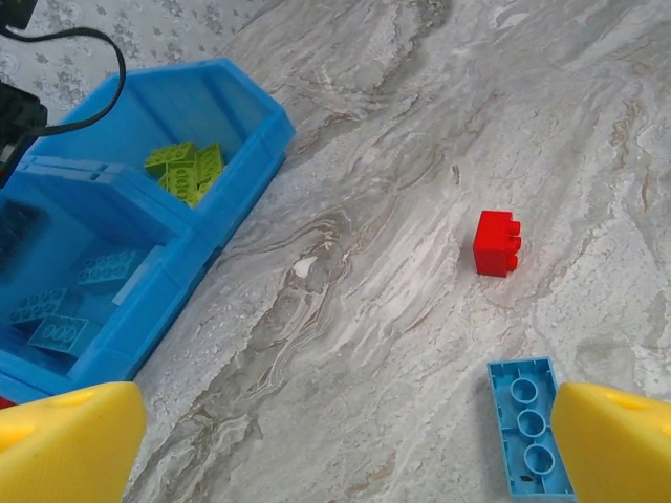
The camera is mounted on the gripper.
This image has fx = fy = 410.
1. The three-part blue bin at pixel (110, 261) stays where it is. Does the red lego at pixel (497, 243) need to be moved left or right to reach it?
Left.
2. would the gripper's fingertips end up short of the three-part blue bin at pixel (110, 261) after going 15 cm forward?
Yep.
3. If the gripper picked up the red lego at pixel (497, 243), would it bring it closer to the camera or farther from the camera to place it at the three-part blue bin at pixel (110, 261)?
Farther.
